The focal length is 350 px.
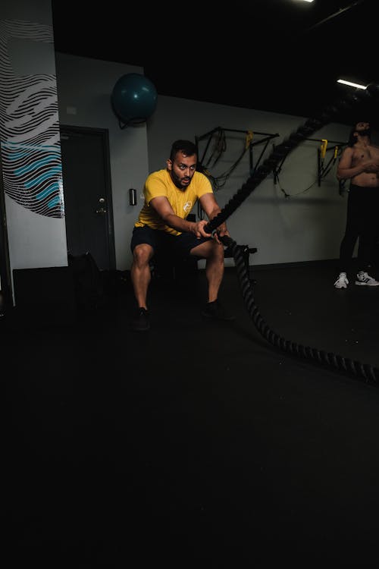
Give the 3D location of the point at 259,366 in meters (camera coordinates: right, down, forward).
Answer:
(0.23, 0.27, 1.18)

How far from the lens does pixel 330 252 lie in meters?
5.54

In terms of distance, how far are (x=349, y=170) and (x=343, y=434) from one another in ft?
8.13

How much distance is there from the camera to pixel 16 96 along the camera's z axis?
2160 millimetres

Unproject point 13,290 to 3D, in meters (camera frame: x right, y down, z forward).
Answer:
(-1.12, 0.04, 2.24)

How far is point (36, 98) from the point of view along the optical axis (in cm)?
220

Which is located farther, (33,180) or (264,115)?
(264,115)

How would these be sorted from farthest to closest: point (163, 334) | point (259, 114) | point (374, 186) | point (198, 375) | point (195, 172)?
point (259, 114), point (374, 186), point (195, 172), point (163, 334), point (198, 375)

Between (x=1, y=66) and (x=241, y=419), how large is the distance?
2472 mm

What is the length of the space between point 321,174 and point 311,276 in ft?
7.75

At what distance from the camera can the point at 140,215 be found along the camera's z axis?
2002mm

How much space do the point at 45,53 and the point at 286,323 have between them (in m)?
2.20

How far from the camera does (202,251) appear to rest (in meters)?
1.87

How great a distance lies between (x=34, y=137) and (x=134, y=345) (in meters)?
1.60

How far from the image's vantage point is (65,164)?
11.5 feet

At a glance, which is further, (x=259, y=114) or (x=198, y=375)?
(x=259, y=114)

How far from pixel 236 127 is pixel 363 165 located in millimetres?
2318

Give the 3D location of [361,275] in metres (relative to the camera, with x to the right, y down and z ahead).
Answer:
(1.42, -0.08, 2.90)

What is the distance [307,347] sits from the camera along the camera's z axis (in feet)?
3.88

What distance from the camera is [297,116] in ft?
16.6

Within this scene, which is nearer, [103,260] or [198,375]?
[198,375]

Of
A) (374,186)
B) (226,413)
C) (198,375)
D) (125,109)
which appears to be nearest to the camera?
(226,413)

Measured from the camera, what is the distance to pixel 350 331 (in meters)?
1.54
